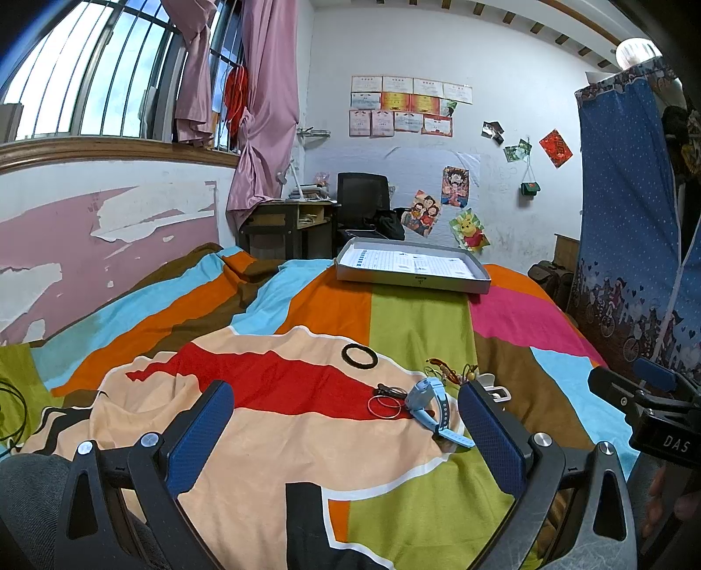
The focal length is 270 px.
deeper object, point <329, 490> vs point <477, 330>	Point <477, 330>
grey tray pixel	<414, 281>
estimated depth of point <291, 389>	0.347 m
